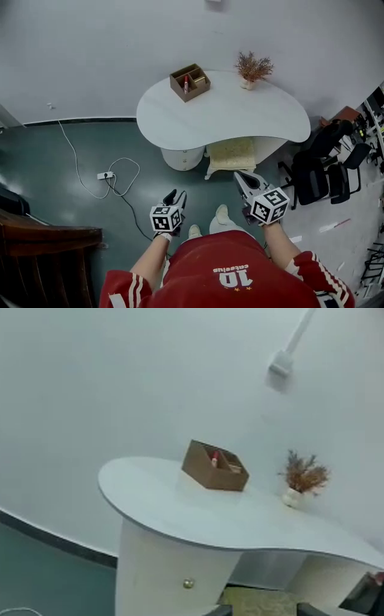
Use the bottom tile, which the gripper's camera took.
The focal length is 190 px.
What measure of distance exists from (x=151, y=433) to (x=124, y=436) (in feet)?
0.42

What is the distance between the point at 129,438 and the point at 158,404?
8.07 inches

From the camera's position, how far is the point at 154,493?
45.9cm

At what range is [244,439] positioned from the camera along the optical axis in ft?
2.98

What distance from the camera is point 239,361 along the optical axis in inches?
33.45

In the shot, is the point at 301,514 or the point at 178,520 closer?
the point at 178,520

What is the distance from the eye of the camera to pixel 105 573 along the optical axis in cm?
107.8

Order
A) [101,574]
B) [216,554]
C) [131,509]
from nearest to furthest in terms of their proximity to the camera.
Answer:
[131,509] < [216,554] < [101,574]

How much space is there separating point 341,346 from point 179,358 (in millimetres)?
807

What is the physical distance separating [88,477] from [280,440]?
0.98 m

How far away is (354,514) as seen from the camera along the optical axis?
0.90 meters

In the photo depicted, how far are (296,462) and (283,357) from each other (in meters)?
0.49

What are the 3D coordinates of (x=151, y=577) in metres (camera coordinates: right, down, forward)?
(-0.117, 0.271, 0.427)

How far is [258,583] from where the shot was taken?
104.6cm

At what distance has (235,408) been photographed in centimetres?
88.7

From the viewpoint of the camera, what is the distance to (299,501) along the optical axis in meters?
0.77

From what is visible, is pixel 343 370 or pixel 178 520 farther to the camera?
pixel 343 370

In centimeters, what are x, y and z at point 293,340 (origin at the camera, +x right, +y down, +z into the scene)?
(42.7, -61.9, 79.6)

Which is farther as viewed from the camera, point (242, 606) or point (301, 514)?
point (301, 514)

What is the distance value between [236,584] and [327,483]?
0.89 meters

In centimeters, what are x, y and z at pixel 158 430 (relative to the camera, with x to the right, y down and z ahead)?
(-15.4, -14.8, 93.8)

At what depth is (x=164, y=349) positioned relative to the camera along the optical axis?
2.865 feet

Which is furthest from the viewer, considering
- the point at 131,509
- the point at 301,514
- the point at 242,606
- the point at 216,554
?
the point at 301,514
